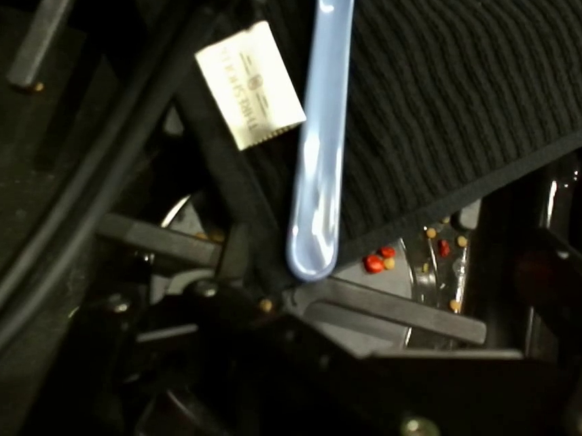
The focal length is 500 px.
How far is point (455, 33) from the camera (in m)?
0.203
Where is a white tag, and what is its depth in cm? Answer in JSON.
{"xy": [250, 87], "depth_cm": 18.3}
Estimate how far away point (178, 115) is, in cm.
18.6
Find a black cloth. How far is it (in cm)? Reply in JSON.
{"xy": [506, 82], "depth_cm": 20.6}
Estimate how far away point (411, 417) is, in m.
0.070
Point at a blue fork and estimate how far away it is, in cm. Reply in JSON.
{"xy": [327, 103], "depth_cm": 18.5}
